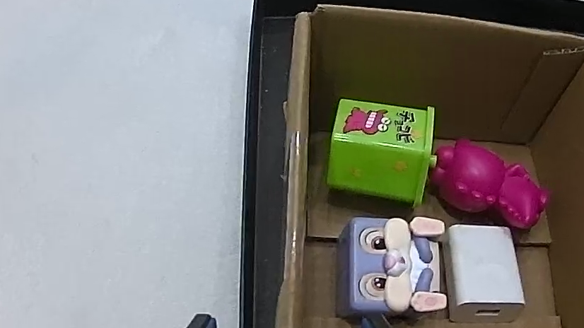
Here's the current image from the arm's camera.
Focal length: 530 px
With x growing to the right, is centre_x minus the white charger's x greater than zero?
no
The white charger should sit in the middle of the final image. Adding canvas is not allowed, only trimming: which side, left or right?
left
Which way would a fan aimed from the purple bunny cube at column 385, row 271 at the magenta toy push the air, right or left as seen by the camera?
right
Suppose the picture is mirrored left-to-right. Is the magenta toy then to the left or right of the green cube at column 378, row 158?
left
